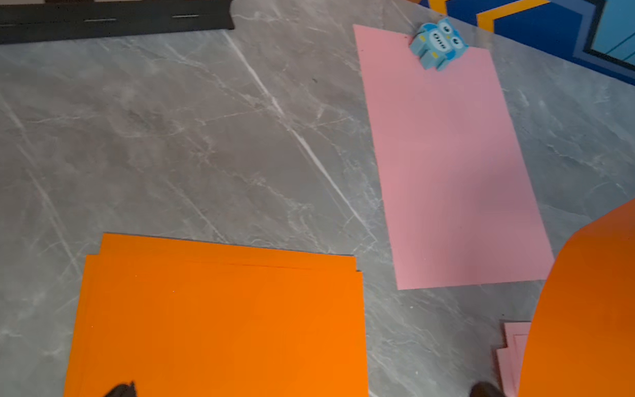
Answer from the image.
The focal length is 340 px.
(1) Please report the distance between the lens and the point at column 617, row 266.
Solution: 8.2 inches
(2) Please report the distance between the lens and the point at column 223, row 14.
Solution: 13.4 inches
(3) Which is closer to where the photo was taken from, the point at column 73, row 354 or the point at column 404, row 263?
Solution: the point at column 73, row 354
(4) What's the spatial distance between the point at column 271, row 207 and the point at column 617, row 266?
Solution: 9.5 inches
(5) Out of the point at column 338, row 64 and the point at column 271, row 207, which is closer in?
Solution: the point at column 271, row 207
(6) Give me the depth of the point at column 530, row 109.
Solution: 19.0 inches
